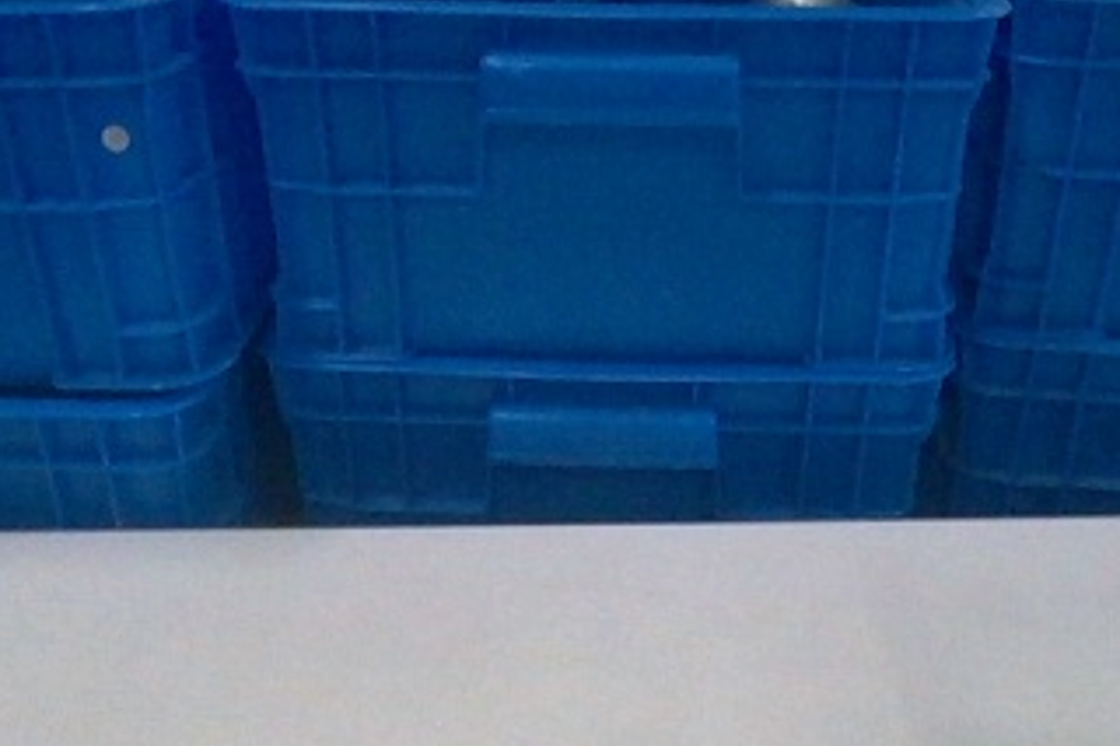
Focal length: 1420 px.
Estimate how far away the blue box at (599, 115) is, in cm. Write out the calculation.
True span ≈ 29.0 cm
Edges: (260, 115), (967, 115)
Span in the image = 967 - 260 = 707 px
Distance from the camera = focal length · true span / span in the image = 1420 · 29.0 / 707 = 58.2 cm
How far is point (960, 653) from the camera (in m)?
0.54
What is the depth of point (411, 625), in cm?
55.0
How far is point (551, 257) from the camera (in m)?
0.61
